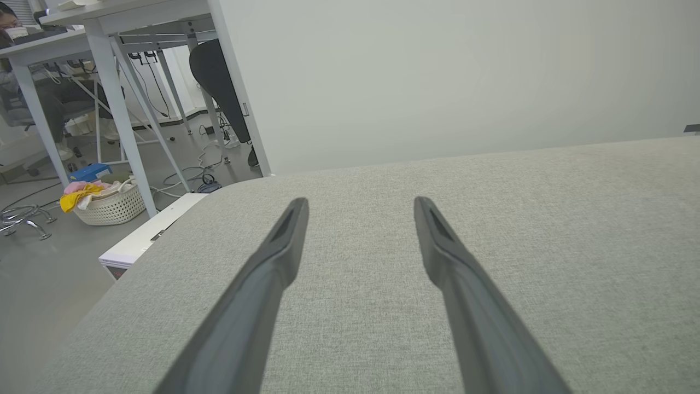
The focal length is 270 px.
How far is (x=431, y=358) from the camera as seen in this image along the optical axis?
0.645 feet

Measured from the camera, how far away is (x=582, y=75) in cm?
60.3

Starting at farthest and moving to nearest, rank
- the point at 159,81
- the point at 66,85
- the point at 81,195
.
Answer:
the point at 159,81 > the point at 66,85 > the point at 81,195

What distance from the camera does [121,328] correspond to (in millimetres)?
261

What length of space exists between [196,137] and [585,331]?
2.739 m

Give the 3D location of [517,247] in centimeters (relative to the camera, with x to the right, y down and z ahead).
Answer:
(17.0, 6.1, 26.7)

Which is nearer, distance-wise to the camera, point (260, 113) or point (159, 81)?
point (260, 113)

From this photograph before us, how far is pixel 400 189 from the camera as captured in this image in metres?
0.392

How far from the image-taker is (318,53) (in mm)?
630

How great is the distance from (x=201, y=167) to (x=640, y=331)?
1898 millimetres

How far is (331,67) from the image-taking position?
2.109 feet

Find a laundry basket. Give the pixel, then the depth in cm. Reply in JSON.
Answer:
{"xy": [106, 202], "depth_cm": 111.4}

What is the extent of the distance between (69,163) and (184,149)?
97.2 centimetres

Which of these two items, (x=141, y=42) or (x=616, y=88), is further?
(x=141, y=42)

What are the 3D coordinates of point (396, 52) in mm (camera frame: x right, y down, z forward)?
(109, -311, 614)

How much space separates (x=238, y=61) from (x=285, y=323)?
640mm

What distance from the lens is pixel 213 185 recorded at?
1.413m

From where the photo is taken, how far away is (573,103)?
0.635m
